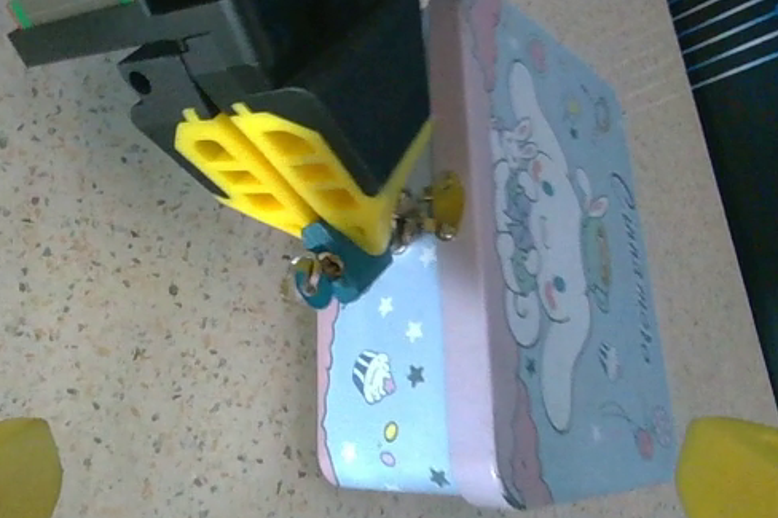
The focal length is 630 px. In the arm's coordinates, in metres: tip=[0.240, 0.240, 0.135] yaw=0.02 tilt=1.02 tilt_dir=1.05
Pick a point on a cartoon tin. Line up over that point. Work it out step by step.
Cartoon tin: at (546, 260)
Spot straight below the gripper: (94, 450)
Offset right in the picture ~ 0.120 m
Offset up in the picture ~ 0.062 m
Picture right, in the arm's axes = (cos(yaw), sin(yaw)) = (cos(0.02), sin(0.02)) = (1.000, 0.020)
Picture up, in the arm's axes = (-sin(yaw), cos(yaw)) = (-0.020, 1.000)
Move = offset right * picture right + offset up * picture up = 0.120 * (1.000, 0.020) + 0.062 * (-0.020, 1.000) = (0.119, 0.064) m
Goal = tip + move = (0.240, 0.240) + (0.119, 0.064) = (0.359, 0.304) m
Distance to move = sqrt(0.119**2 + 0.064**2) = 0.135 m
Lined up before moving (within 0.02 m)? 0.135 >= 0.02, so no
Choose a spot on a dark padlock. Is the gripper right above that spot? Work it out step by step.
Dark padlock: at (329, 265)
Spot straight below the gripper: (94, 450)
Offset right in the picture ~ 0.035 m
Offset up in the picture ~ 0.047 m
Picture right, in the arm's axes = (cos(yaw), sin(yaw)) = (cos(0.02), sin(0.02)) = (1.000, 0.020)
Picture up, in the arm's axes = (-sin(yaw), cos(yaw)) = (-0.020, 1.000)
Move = offset right * picture right + offset up * picture up = 0.035 * (1.000, 0.020) + 0.047 * (-0.020, 1.000) = (0.034, 0.048) m
Goal = tip + move = (0.240, 0.240) + (0.034, 0.048) = (0.274, 0.288) m
Distance to move = sqrt(0.034**2 + 0.048**2) = 0.059 m
Lined up (within 0.02 m)? 0.059 >= 0.02, so no
